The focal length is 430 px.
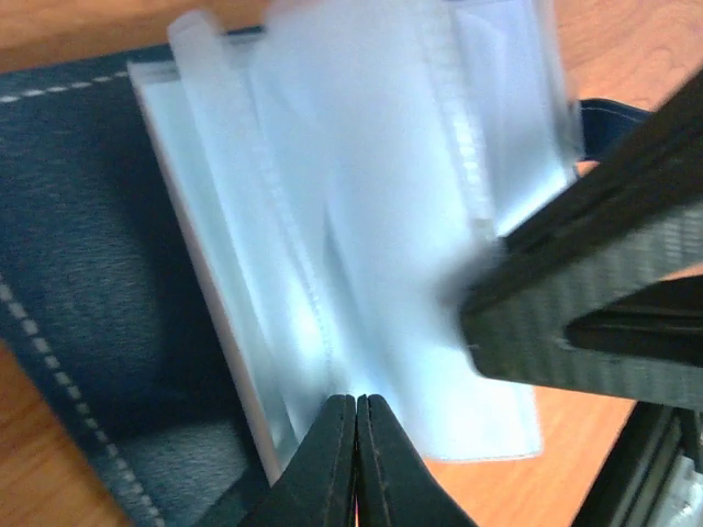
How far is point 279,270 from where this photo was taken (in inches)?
3.46

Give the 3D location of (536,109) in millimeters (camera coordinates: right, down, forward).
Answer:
(65, -54, 147)

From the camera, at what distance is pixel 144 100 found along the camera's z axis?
0.231ft

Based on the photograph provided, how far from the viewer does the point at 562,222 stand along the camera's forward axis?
0.07m

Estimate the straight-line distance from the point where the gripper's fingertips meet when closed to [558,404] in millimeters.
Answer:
122

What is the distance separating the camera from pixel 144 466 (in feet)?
0.25

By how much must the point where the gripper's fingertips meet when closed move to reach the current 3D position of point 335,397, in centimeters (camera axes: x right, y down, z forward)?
(-0.4, -0.8, -0.7)

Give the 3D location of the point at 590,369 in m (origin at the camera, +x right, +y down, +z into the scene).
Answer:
(0.038, 0.017, 0.067)

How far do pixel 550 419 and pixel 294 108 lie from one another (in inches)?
6.33

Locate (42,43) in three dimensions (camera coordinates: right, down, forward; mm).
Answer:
(-47, -34, 65)

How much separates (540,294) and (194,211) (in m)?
0.06

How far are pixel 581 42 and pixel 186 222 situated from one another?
0.17m

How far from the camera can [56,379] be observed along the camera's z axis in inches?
2.67

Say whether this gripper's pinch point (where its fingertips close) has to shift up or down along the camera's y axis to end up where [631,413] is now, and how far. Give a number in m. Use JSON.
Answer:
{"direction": "down", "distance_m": 0.052}

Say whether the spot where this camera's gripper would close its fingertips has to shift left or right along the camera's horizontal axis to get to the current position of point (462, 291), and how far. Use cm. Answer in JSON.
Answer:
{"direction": "right", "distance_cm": 1.9}

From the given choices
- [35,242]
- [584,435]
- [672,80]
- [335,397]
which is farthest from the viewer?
[672,80]

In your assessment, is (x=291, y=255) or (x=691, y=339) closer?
(x=691, y=339)

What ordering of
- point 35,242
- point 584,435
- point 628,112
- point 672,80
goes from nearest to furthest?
point 35,242 < point 628,112 < point 584,435 < point 672,80

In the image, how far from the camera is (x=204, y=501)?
0.276ft

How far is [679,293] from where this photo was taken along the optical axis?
0.08 meters

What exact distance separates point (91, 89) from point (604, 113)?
0.15 metres

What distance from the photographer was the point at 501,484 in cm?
15.4

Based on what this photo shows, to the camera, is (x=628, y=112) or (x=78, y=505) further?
(x=628, y=112)

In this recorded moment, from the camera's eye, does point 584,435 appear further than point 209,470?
Yes

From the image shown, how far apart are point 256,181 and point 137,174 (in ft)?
0.07

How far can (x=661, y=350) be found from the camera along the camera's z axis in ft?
0.21
